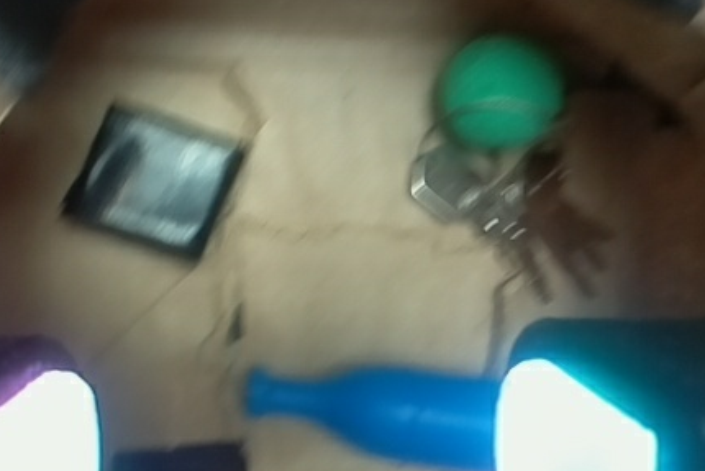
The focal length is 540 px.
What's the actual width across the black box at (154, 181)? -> 46 mm
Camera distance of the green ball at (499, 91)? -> 176 mm
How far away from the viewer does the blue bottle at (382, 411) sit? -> 178 mm
